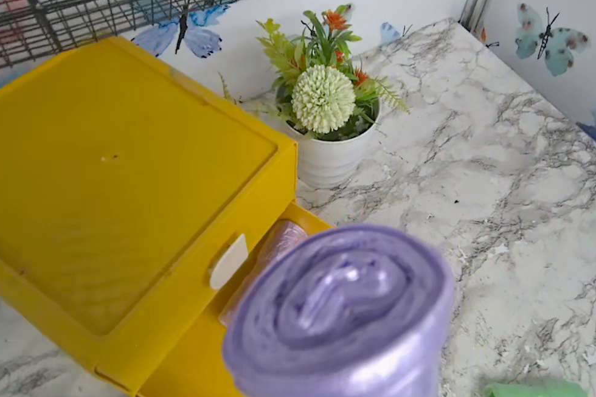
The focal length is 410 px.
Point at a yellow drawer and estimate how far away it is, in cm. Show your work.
Position in the image: (92, 185)
Endpoints: (54, 342), (210, 92)
Apparent span = sqrt((210 - 54)**2 + (342 - 92)**2) = 295 px
Real span ~ 18.5 cm
Distance = focal length * real span / apparent span = 410 * 18.5 / 295 = 25.7 cm
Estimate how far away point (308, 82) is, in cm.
39.4
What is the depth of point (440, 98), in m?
0.684
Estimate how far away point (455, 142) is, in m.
0.637
